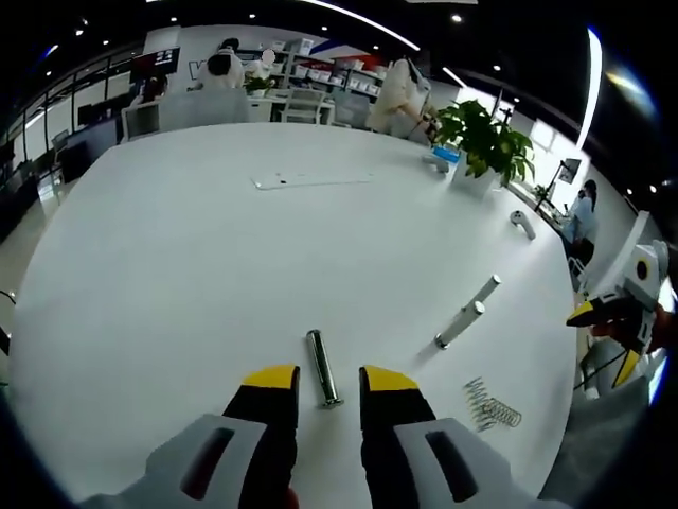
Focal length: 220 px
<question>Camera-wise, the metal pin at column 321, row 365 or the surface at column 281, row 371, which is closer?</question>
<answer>The surface at column 281, row 371.</answer>
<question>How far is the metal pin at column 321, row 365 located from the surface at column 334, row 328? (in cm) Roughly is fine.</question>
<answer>Approx. 4 cm.</answer>
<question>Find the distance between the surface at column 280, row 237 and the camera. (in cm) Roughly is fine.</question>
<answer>Approx. 25 cm.</answer>
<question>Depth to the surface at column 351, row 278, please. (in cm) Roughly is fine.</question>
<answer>Approx. 23 cm.</answer>
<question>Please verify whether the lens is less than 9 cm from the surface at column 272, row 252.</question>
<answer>No.</answer>
